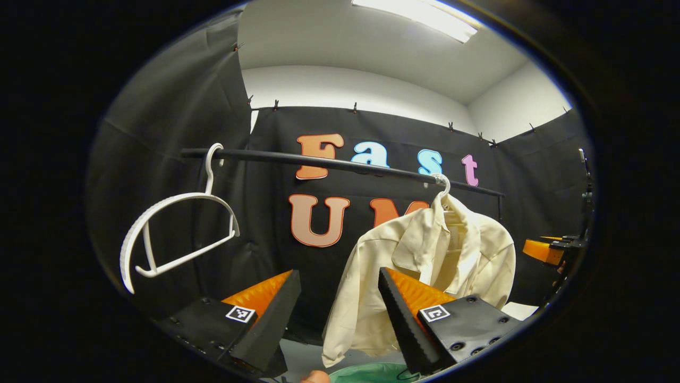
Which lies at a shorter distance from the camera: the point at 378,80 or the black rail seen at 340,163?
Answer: black rail seen at 340,163
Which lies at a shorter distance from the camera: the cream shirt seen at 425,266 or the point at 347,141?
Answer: cream shirt seen at 425,266
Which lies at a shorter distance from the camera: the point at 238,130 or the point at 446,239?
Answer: point at 446,239
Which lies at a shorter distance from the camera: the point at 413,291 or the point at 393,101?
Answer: point at 413,291
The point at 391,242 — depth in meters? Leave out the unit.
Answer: 0.338
